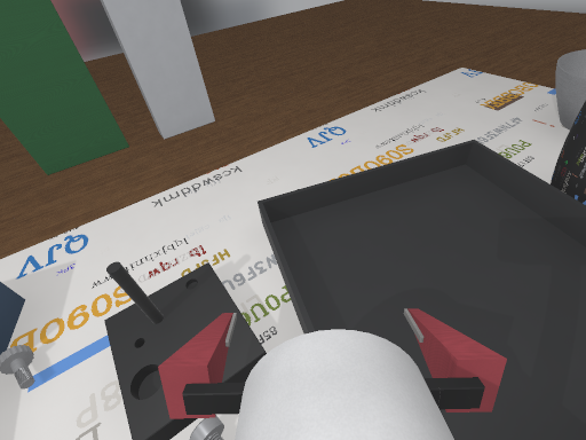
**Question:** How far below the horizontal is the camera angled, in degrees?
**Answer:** 44°

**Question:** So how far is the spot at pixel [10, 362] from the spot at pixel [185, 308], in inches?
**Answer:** 5.1 in

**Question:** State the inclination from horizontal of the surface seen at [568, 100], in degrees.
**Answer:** 64°

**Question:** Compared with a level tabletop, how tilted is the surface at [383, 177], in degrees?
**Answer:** 90°

